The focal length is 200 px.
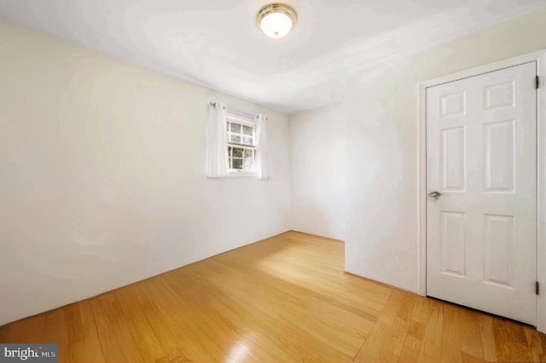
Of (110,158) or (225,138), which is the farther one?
(225,138)

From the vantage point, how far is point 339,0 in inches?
58.9

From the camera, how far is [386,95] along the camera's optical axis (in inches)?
83.8

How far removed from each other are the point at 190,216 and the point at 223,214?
520 mm

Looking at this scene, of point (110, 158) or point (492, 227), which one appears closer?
point (492, 227)

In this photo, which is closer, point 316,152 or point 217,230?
point 217,230

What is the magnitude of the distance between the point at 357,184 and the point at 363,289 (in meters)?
1.15

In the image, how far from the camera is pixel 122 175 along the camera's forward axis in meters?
2.18

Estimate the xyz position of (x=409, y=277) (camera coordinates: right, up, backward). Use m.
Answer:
(1.40, -0.98, -2.01)

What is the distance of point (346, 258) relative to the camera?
2447 mm

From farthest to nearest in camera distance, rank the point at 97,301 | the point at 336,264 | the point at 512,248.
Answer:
the point at 336,264
the point at 97,301
the point at 512,248

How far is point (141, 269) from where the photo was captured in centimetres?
232

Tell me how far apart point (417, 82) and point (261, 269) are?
8.94 ft

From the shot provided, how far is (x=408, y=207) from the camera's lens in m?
2.02

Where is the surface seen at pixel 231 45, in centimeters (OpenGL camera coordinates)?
(-42, 139, -200)

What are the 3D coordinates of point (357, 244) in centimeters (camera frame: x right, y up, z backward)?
(103, -77, -239)

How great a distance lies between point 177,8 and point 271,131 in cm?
253

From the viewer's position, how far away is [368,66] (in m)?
2.36

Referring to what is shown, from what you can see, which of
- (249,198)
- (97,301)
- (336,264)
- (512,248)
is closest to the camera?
(512,248)

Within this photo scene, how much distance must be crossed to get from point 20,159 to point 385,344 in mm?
3233

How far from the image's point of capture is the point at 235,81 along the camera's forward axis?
276 centimetres

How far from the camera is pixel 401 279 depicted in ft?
6.77

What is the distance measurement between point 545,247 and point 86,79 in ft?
13.8
